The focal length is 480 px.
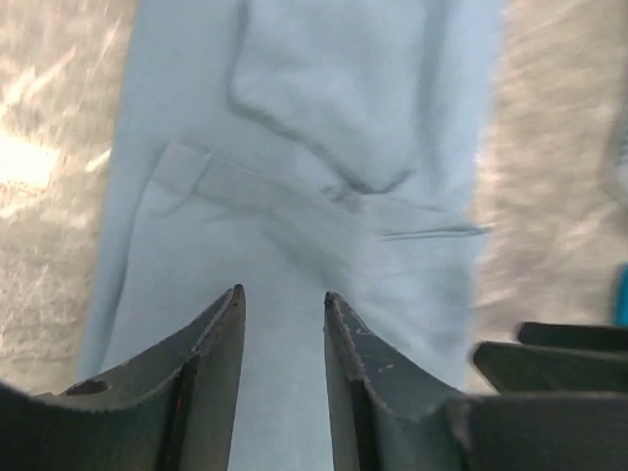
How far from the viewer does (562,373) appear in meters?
0.224

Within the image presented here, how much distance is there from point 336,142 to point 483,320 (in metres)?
0.196

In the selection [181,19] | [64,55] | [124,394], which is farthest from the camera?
[181,19]

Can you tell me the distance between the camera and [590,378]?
21.6cm

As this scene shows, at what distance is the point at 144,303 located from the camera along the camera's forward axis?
0.827ft

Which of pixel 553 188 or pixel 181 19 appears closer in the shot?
pixel 181 19

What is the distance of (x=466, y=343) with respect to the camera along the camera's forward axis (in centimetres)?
35.9

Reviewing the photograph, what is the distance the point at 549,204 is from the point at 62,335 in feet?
1.278

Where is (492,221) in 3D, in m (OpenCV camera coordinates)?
(0.142, -0.011, 0.387)

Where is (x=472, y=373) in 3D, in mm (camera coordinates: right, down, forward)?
(122, 106, 369)

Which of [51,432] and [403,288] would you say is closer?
[51,432]

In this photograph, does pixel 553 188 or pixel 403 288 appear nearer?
pixel 403 288

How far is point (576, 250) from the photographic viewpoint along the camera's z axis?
44.7 centimetres

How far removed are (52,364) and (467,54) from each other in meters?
0.340

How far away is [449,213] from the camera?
32.9 centimetres

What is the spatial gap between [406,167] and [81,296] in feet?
0.680

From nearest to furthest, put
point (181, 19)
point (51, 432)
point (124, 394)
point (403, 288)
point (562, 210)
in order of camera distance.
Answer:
point (51, 432) < point (124, 394) < point (181, 19) < point (403, 288) < point (562, 210)

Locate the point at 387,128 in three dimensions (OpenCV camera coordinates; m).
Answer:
(0.047, -0.068, 0.311)

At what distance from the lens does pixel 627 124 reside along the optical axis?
46.4 cm

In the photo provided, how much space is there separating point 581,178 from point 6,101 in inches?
17.72

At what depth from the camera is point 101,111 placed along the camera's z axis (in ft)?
0.780

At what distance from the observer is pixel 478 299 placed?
1.257 feet

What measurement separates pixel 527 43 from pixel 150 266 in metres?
0.346
